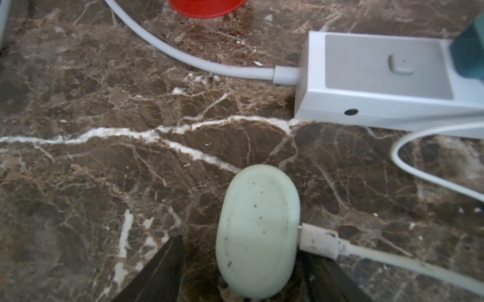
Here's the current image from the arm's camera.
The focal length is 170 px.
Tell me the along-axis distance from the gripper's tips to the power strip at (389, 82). Around 37 millimetres forward.
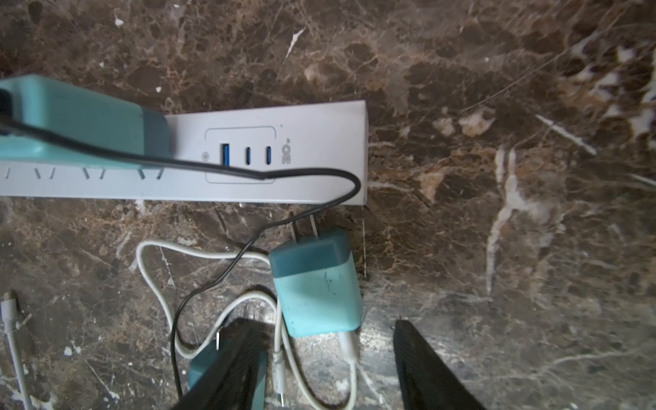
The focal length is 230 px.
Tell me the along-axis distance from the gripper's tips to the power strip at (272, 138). Around 48 millimetres forward.
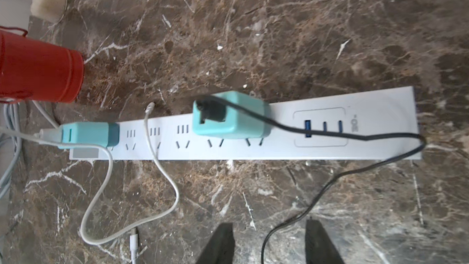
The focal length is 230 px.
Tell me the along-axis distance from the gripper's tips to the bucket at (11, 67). Around 237 millimetres forward.
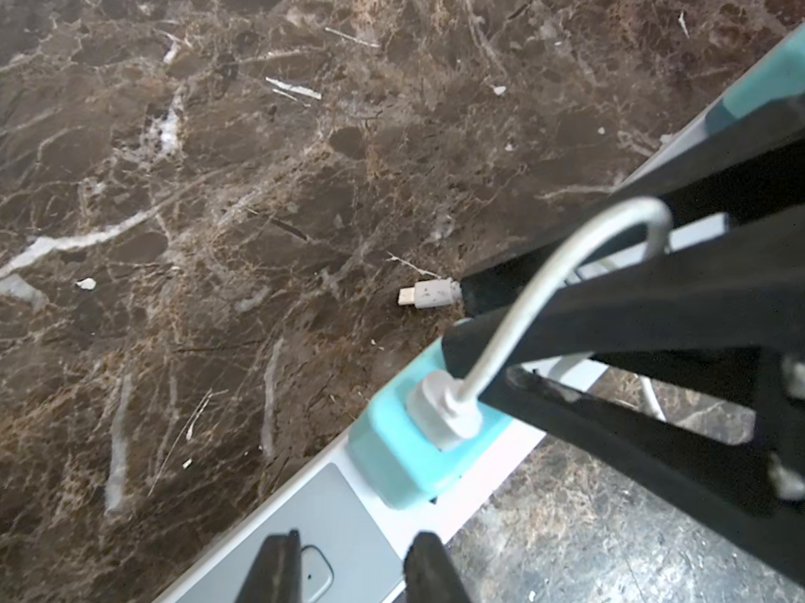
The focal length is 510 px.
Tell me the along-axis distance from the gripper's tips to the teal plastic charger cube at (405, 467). Around 27 millimetres forward.
